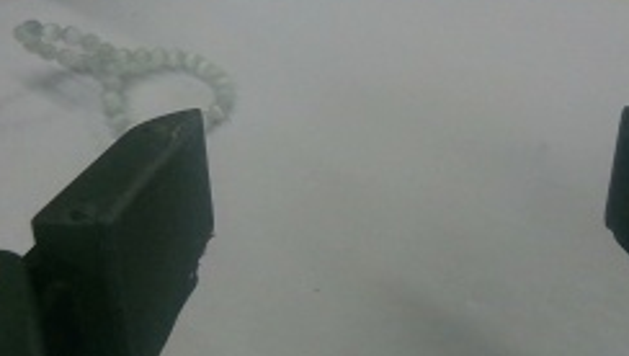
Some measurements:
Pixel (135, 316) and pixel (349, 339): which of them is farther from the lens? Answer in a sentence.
I'd go with pixel (349, 339).
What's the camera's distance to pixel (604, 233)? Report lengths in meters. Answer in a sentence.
It's about 0.154m away.
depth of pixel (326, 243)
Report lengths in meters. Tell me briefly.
Close to 0.158m.
